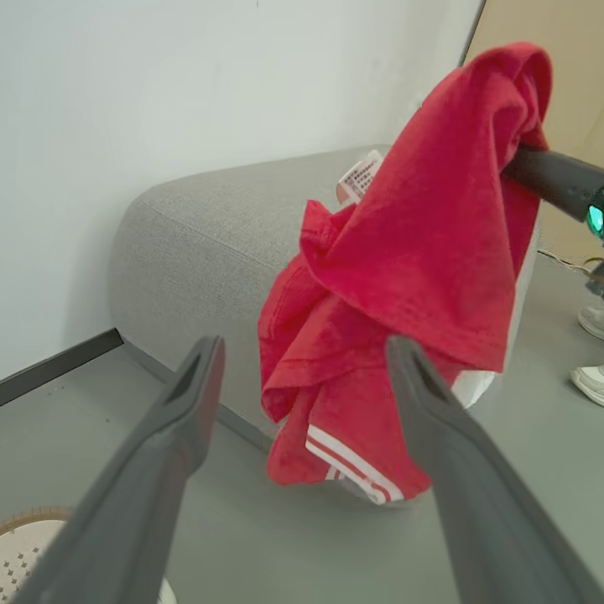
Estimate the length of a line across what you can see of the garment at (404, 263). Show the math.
Real size: about 10.8 cm
Opposite edges: (300, 240), (515, 288)
Size in the image = sqrt((515 - 300)^2 + (288 - 240)^2) = 220 px
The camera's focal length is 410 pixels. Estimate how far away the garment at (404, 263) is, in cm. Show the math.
Distance = focal length * real size / size in the image = 410 * 10.8 / 220 = 20.1 cm
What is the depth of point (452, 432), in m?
0.073
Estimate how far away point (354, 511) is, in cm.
62.4
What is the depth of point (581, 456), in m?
0.841
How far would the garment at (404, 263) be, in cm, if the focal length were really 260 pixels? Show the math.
Distance = focal length * real size / size in the image = 260 * 10.8 / 220 = 12.8 cm
